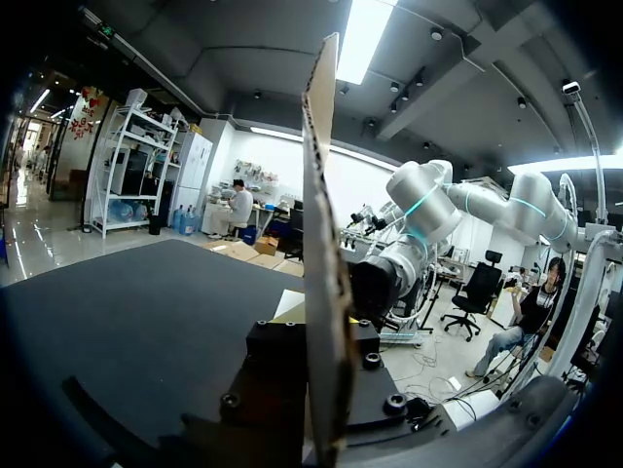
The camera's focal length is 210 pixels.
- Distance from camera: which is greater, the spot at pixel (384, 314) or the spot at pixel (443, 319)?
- The spot at pixel (443, 319).
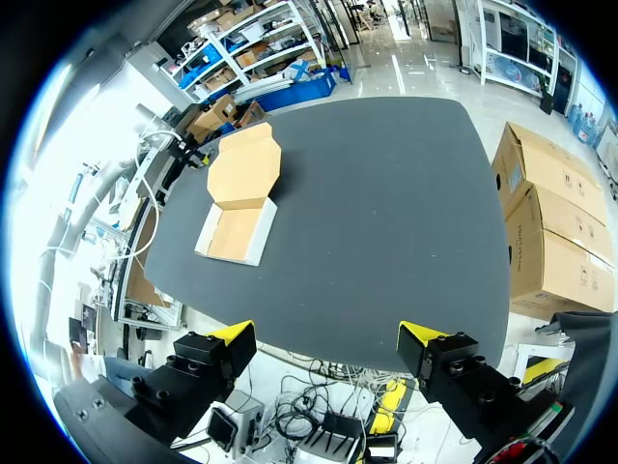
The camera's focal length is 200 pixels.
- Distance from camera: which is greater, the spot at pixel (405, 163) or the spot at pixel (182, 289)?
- The spot at pixel (182, 289).
